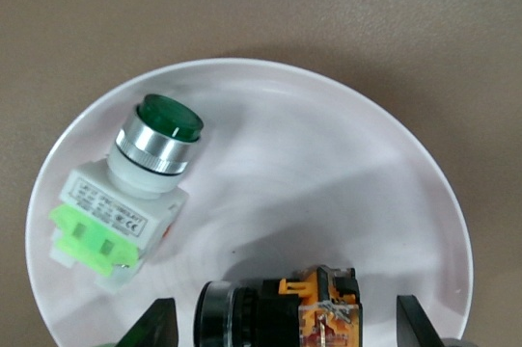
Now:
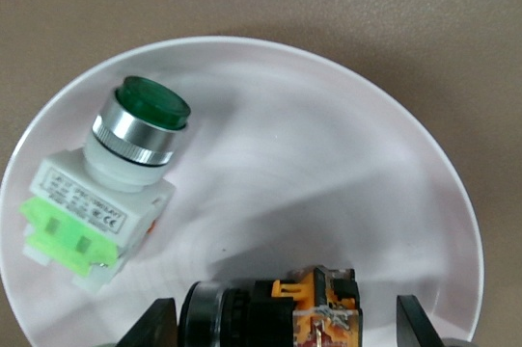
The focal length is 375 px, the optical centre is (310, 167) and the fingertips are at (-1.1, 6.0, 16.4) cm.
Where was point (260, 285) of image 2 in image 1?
[267, 284]
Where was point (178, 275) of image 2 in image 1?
[192, 275]
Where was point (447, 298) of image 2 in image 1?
[440, 292]
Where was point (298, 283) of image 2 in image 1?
[303, 282]
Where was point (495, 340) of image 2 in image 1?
[488, 334]
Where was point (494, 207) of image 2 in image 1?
[482, 209]
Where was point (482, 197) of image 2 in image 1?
[471, 199]
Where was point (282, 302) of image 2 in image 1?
[288, 299]
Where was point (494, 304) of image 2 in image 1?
[484, 299]
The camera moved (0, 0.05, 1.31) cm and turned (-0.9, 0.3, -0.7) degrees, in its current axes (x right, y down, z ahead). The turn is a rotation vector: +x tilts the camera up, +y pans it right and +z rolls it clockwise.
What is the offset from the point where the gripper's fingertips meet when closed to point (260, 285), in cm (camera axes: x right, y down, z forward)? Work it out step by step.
Match in image 1: (267, 284)
Lens distortion: small
Corrected for the turn = (267, 284) rotated by (0.9, -0.3, 0.7) degrees = (264, 277)
Disparity in y = 277 - 285 = -8 px, too small to triangulate
Depth by eye: about 14.9 cm
Right of the camera = (x - centre x) * depth / focal length = (260 - 310) * 14.9 / 375 = -2.0 cm
Down from the camera = (y - centre y) * depth / focal length = (285 - 167) * 14.9 / 375 = 4.7 cm
From the fingertips = (right, down, depth) - fingertips = (-2.0, 4.7, 14.9) - (-1.1, 6.0, 16.4) = (-0.9, -1.3, -1.5) cm
Between the fingers? maybe
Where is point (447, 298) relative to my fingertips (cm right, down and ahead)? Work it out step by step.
Match in image 1: (440, 292)
Lens distortion: small
Corrected for the turn = (440, 292) rotated by (0.9, -0.3, 0.7) degrees = (436, 287)
Disparity in x = 436 - 447 = -11 px
Pixels from centre = 436 - 310 = 126 px
Depth = (focal length * move right - pixels from centre * move ahead) / disparity = (375 * 0 - 126 * 1.31) / (-11) = (0 - 165.06) / (-11) = -165.06 / (-11) = 15.0 cm
Right of the camera = (x - centre x) * depth / focal length = (447 - 310) * 15.0 / 375 = 5.5 cm
Down from the camera = (y - centre y) * depth / focal length = (298 - 167) * 15.0 / 375 = 5.2 cm
From the fingertips = (right, down, depth) - fingertips = (5.5, 5.2, 15.0) - (-1.1, 6.0, 16.4) = (6.6, -0.8, -1.4) cm
Between the fingers? no
